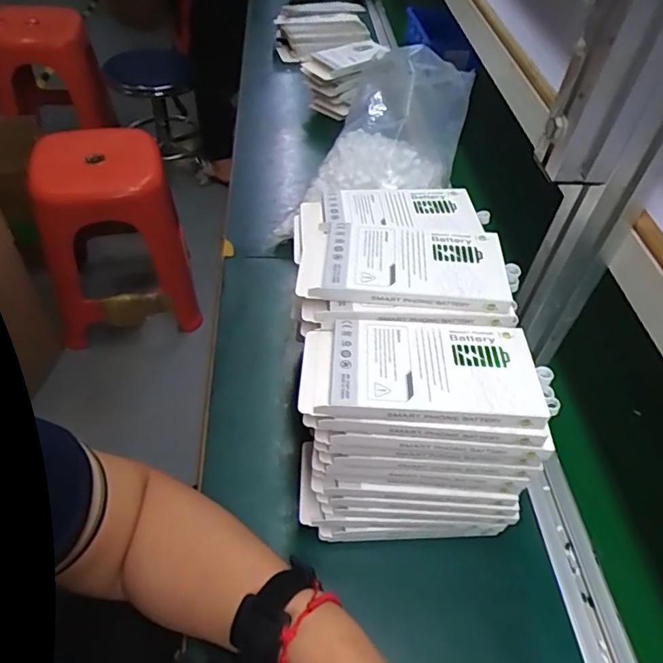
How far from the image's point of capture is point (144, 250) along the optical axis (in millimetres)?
1621

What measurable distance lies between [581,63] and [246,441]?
1.302 feet

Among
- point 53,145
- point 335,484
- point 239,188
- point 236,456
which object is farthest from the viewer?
point 53,145

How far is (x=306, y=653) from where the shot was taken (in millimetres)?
289

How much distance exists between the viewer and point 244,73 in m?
0.910

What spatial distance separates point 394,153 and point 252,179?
0.258 metres

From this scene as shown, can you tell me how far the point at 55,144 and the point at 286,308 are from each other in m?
0.919

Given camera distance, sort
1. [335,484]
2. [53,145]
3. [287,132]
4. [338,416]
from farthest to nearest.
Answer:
[53,145] → [287,132] → [335,484] → [338,416]

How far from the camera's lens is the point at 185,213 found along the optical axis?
166.0 cm

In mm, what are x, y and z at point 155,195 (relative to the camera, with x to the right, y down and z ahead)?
(-396, -305, 1161)

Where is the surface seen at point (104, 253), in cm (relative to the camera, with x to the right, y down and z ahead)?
(-70.4, -24.1, 160.0)

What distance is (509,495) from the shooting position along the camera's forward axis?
378mm

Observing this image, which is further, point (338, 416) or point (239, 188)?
point (239, 188)

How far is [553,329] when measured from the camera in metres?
0.466

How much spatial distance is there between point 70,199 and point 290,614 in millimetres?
1060

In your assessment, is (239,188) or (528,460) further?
(239,188)

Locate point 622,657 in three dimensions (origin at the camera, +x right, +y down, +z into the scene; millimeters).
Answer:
(224, 251, 397)

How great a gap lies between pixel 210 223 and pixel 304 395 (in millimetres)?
1456

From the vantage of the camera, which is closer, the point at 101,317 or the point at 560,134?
the point at 560,134

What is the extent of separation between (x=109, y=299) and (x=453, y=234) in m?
1.105

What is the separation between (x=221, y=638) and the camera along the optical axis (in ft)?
1.133

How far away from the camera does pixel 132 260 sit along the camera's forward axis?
5.323 feet

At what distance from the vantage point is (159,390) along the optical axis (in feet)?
4.626
